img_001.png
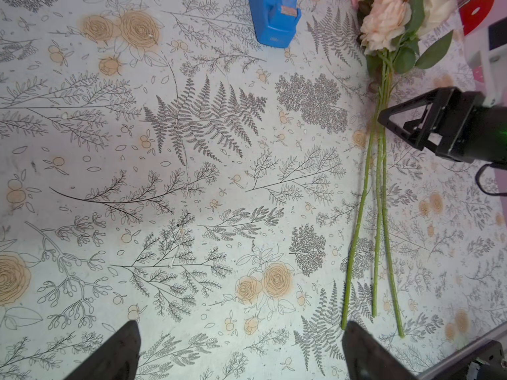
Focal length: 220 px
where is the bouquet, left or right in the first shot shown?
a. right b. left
a
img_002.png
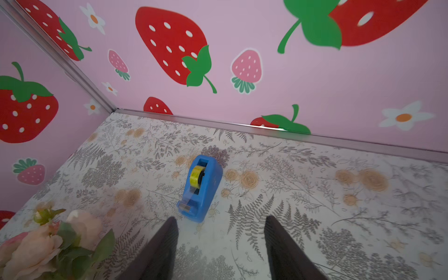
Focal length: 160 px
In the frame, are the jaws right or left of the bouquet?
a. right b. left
a
